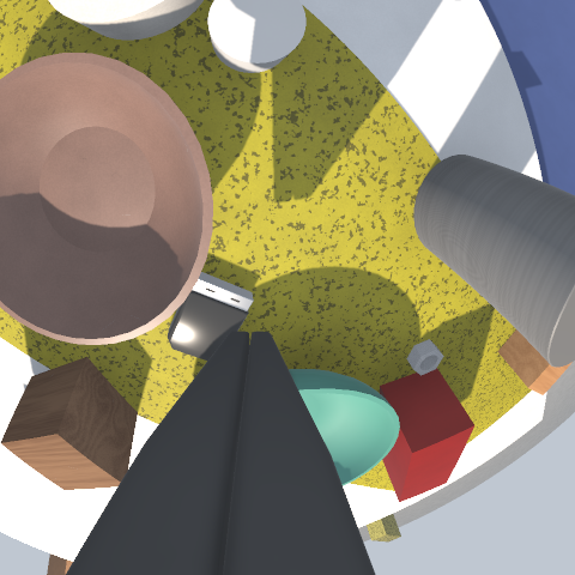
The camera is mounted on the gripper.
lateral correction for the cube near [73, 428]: left
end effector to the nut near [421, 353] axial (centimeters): 5
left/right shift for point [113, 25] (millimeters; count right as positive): -41
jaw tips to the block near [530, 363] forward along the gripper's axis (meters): 0.05
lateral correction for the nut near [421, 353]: right
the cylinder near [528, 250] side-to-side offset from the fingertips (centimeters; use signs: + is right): 8
